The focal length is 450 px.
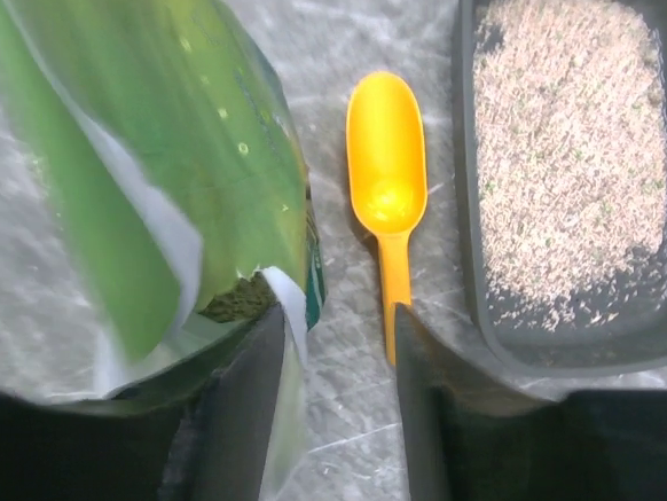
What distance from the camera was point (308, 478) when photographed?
1.246ft

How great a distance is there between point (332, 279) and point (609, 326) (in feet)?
0.893

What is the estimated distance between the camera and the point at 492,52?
1.308 feet

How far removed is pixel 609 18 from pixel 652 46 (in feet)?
0.177

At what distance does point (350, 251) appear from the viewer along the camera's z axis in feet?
1.261

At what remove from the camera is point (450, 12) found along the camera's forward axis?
39.7 centimetres

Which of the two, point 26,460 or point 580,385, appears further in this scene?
point 580,385

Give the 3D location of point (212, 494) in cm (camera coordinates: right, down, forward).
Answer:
(-2.0, 4.0, 7.4)

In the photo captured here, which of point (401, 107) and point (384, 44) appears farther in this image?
point (384, 44)

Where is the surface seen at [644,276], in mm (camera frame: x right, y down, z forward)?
(305, 26, 425)

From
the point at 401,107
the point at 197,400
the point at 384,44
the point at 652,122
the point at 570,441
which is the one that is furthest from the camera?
the point at 652,122

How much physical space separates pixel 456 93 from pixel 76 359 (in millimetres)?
366

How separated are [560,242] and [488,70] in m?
0.170

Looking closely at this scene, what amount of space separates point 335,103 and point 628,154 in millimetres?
283

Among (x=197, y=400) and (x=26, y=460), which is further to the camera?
(x=197, y=400)

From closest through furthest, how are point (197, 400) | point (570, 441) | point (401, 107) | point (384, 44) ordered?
point (570, 441)
point (197, 400)
point (401, 107)
point (384, 44)

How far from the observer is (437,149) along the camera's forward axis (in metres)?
0.395

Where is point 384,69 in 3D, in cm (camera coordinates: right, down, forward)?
(4.4, -15.6, 38.8)

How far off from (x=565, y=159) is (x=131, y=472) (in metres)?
0.431

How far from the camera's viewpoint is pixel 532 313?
407 millimetres

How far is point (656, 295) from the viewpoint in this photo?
1.395ft

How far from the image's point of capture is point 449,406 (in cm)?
6.7

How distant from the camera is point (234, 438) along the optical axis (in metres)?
0.085
